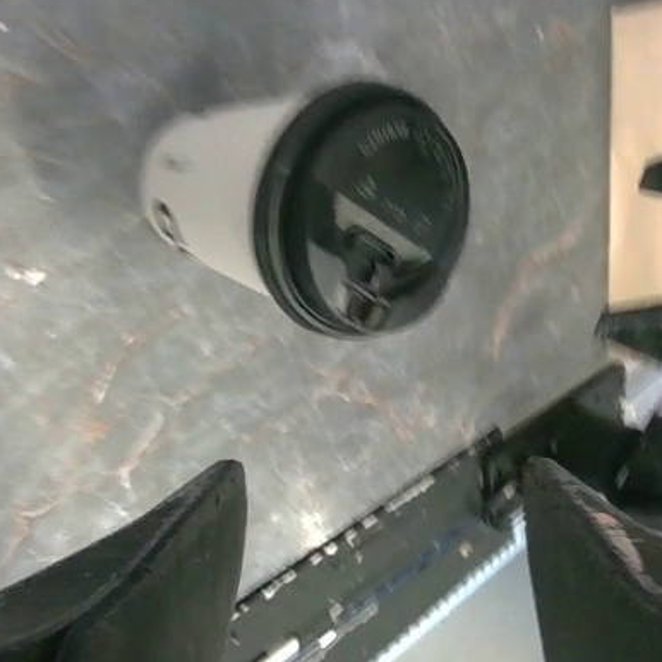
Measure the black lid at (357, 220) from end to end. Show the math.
Actual span: about 8.4 cm
Endpoints: (313, 328), (410, 95)
Apparent span = sqrt((410 - 313)^2 + (328 - 95)^2) = 252 px
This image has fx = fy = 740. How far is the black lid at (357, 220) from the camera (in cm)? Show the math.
Depth = focal length * actual span / apparent span = 740 * 8.4 / 252 = 24.7 cm
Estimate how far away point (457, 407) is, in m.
0.52
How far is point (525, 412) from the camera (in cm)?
58.9
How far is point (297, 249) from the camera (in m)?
0.23
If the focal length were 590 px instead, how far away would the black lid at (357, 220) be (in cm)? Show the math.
Depth = focal length * actual span / apparent span = 590 * 8.4 / 252 = 19.7 cm
